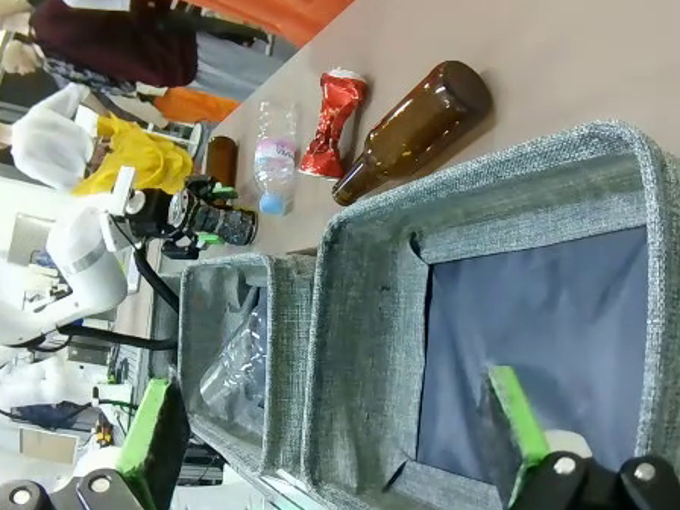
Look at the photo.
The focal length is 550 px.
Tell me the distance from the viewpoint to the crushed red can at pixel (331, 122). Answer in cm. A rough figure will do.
59 centimeters

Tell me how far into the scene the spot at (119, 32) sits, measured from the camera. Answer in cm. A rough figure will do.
191 centimeters

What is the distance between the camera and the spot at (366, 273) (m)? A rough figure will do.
0.46 meters

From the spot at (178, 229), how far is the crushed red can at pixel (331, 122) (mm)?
355 millimeters

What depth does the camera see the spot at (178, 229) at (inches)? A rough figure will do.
33 inches

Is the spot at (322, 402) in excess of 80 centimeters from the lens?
No

